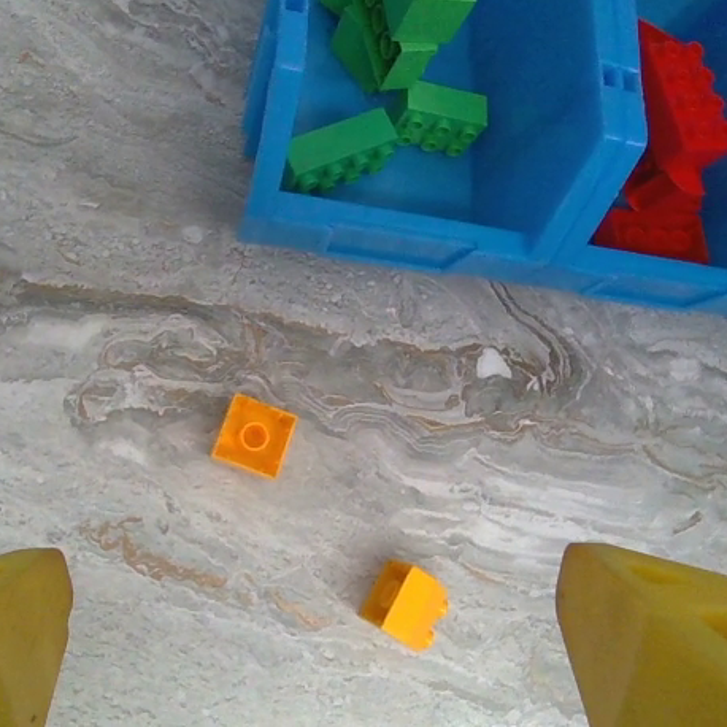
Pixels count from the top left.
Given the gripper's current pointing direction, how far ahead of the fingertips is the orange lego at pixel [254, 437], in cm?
18 cm
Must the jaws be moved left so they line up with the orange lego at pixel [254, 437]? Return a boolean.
True
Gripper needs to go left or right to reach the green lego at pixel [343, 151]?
Right
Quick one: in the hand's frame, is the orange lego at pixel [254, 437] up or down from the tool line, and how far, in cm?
Down by 9 cm
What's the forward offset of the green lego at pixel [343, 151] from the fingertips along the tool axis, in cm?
26 cm
